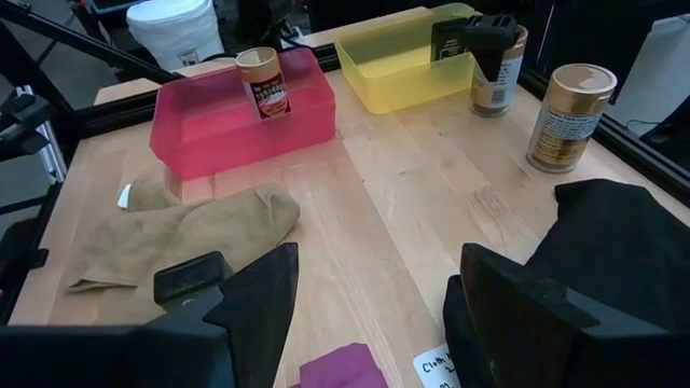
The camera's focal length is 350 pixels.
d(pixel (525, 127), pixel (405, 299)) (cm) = 31.0
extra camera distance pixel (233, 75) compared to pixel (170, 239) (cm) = 20.2
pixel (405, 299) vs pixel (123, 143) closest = pixel (405, 299)
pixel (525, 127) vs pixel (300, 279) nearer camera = pixel (300, 279)
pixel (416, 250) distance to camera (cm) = 37.2
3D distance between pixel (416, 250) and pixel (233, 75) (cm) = 43.1
